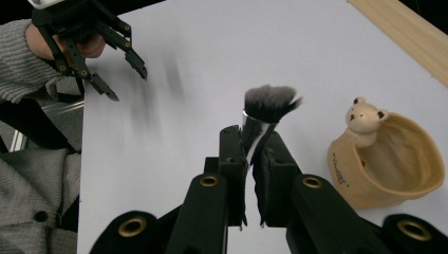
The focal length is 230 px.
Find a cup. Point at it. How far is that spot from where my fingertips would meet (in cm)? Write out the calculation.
Where the fingertips would meet: pixel (241, 144), depth ≈ 11.2 cm
Cup: pixel (389, 159), depth ≈ 23.7 cm
Forward = object depth - fingertip depth = 23.7 - 11.2 = 12.5 cm
Right of the fingertips ≈ 16.4 cm
Down from the fingertips ≈ 2.5 cm
Distance = sqrt(forward^2 + right^2 + down^2) = sqrt(12.5^2 + 16.4^2 + 2.5^2) = 20.8 cm
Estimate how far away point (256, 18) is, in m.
0.421
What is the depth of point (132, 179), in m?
0.298
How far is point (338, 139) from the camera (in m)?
0.233
